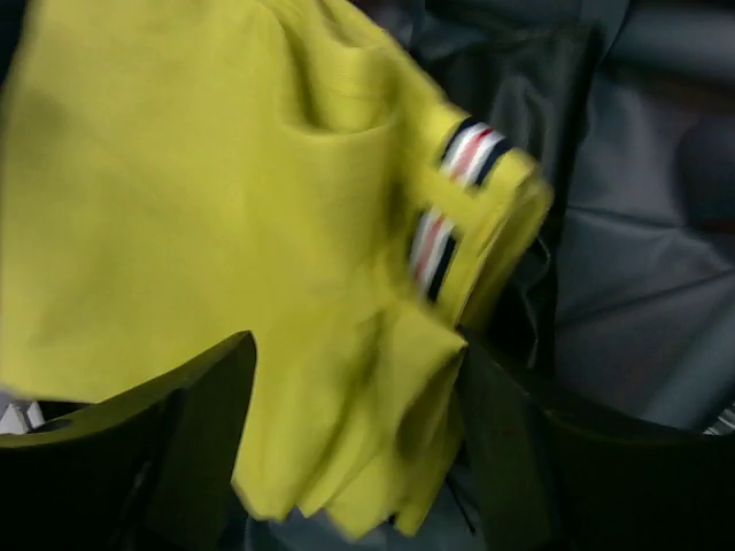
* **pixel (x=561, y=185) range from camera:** 23.6cm
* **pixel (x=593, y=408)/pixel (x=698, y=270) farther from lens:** pixel (x=698, y=270)
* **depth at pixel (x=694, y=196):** 23.3cm
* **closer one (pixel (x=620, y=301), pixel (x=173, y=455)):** pixel (x=173, y=455)
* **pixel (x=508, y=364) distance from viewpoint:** 10.8cm
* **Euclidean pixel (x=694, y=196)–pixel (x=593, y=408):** 20.8cm
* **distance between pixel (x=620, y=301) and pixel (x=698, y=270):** 3.6cm
